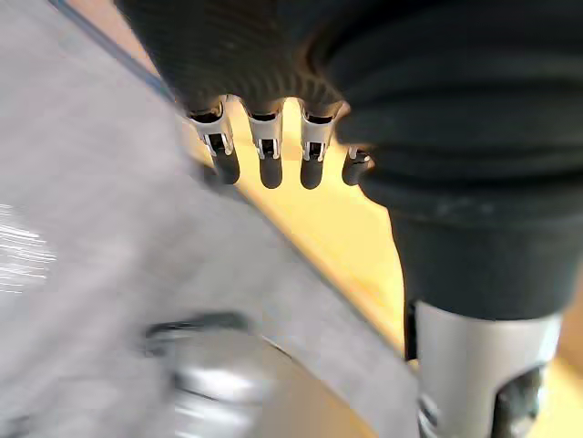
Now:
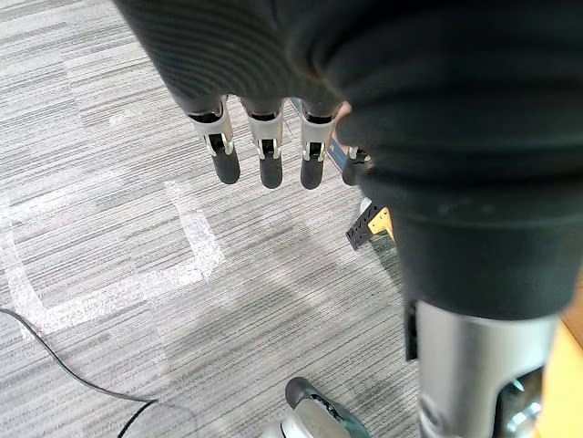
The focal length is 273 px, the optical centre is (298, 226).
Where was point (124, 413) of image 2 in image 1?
out of view
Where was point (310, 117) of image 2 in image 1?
on the gripper
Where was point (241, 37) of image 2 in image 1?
on the gripper
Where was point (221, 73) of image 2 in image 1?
on the gripper
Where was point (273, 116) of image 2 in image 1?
on the gripper
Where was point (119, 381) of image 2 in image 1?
out of view
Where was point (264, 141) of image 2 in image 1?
on the gripper
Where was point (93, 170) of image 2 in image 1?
out of view
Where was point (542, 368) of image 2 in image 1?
on the gripper
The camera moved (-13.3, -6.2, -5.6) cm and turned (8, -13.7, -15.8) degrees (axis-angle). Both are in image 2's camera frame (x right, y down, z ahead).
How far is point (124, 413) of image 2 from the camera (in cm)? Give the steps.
Match in image 1: out of view, so can't triangulate
Depth ≈ 47.0 cm
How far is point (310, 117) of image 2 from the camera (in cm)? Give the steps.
Match in image 1: it moves with the camera, so can't triangulate
Depth ≈ 12.1 cm
